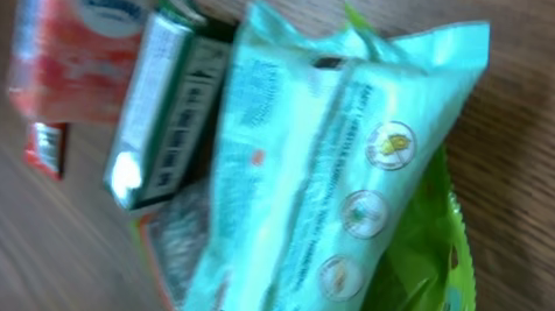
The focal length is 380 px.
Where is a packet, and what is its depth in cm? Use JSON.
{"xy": [184, 54], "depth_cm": 14.9}
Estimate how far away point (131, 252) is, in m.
0.237
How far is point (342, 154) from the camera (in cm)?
10.1
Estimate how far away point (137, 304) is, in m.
0.243
